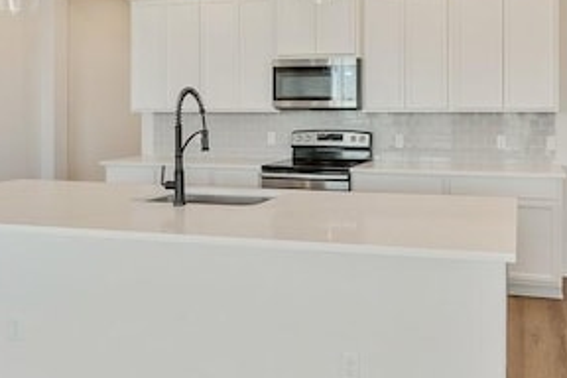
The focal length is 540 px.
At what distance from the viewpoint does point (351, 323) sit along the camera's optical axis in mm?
2162

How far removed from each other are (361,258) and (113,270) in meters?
1.12

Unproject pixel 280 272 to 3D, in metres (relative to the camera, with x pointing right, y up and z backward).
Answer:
(0.01, -0.32, -2.27)

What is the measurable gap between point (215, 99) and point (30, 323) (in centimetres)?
255

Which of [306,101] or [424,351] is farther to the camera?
[306,101]

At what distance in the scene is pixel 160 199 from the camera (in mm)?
2922

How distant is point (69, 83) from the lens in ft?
22.6

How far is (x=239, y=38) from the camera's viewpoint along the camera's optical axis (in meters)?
4.75

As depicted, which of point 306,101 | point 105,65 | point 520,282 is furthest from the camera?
point 105,65

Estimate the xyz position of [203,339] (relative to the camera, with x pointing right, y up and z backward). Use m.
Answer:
(-0.29, -0.60, -2.46)

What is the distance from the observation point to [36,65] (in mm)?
6655

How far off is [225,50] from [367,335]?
3.31 meters

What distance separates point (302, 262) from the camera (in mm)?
2223

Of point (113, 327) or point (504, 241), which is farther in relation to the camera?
point (113, 327)

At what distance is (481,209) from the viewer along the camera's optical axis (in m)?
2.27

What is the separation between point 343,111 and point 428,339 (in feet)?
9.61

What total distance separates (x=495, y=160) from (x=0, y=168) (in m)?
5.11

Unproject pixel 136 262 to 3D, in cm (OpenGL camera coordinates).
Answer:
(-58, -29, -256)

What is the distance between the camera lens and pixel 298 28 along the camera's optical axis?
4375 mm

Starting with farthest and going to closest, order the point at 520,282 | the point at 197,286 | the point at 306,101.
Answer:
the point at 306,101 → the point at 520,282 → the point at 197,286

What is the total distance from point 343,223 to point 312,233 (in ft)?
0.58

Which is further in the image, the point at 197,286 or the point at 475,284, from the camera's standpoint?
the point at 197,286

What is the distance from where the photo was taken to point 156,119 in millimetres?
5620
